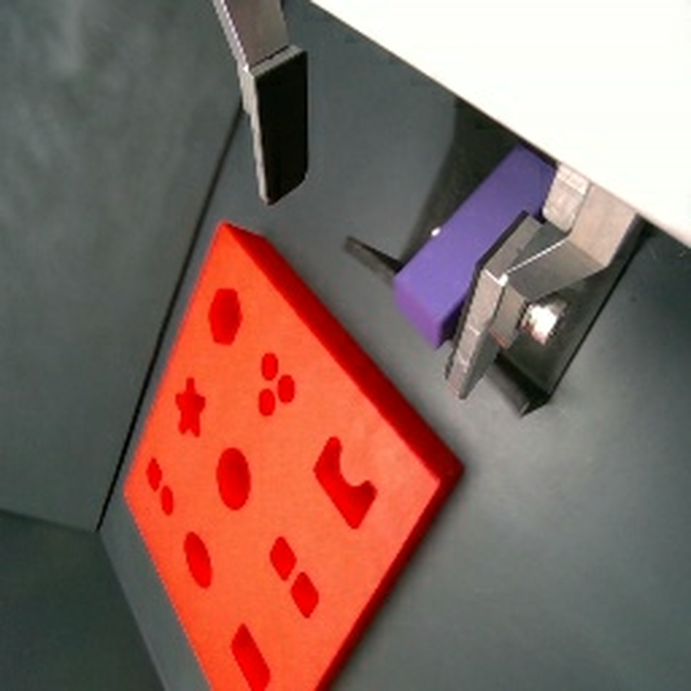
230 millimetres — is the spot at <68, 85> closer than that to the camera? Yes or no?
no
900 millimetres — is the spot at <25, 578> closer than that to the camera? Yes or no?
yes
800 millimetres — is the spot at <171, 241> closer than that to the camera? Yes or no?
yes
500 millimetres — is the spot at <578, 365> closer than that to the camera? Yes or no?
yes
